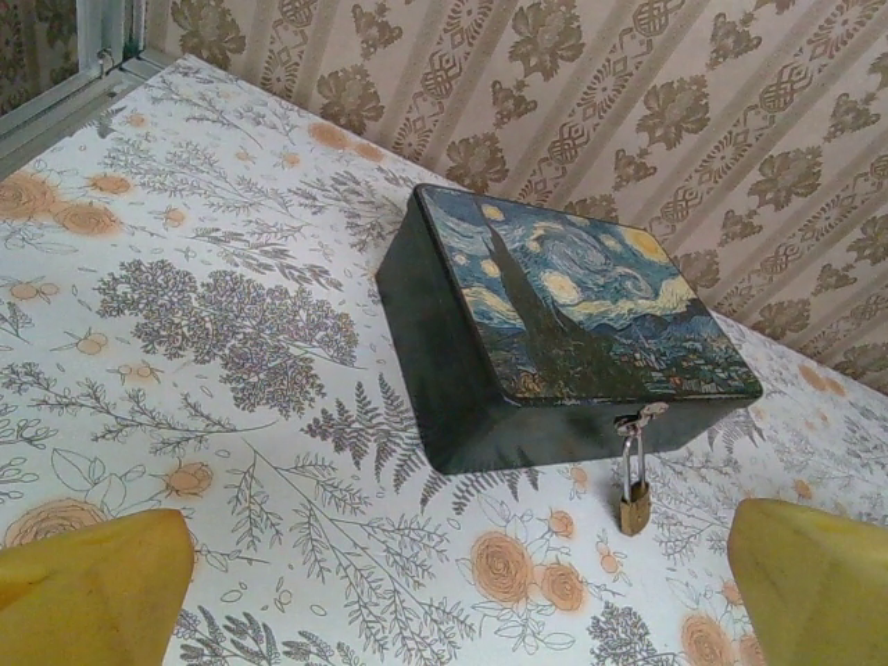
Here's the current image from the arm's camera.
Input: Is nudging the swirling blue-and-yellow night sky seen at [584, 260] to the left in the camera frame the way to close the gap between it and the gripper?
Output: yes
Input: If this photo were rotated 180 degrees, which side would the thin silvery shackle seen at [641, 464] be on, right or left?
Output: left
